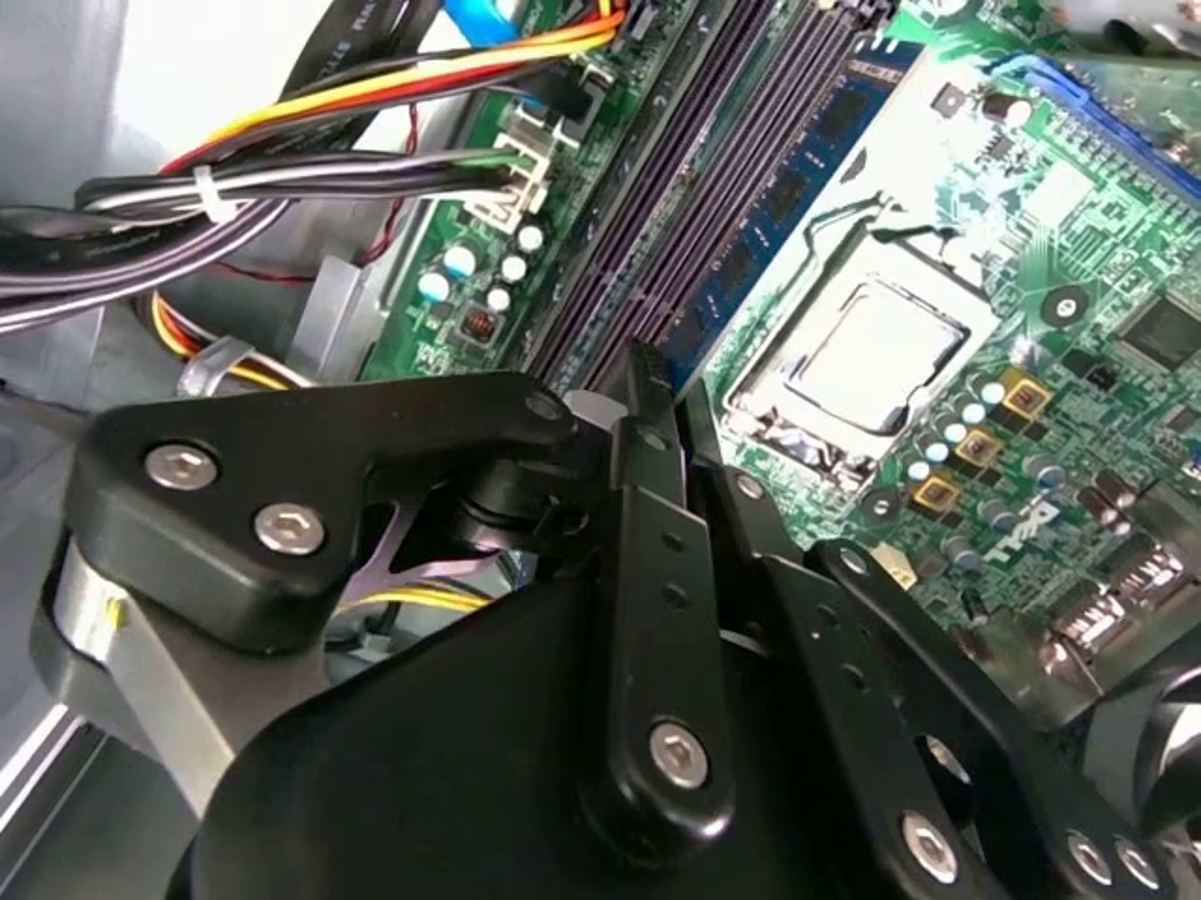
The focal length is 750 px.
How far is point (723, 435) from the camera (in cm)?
21.6
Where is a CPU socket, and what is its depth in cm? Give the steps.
Location: (873, 342)
Endpoints: (787, 454), (938, 261)
Size in pixels = √((938 - 787)² + (454 - 261)²) = 245 px
Actual size ≈ 6.5 cm
Depth = focal length × actual size / size in pixels = 750 × 6.5 / 245 = 19.9 cm
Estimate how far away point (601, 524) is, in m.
0.10
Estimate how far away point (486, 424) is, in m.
0.11
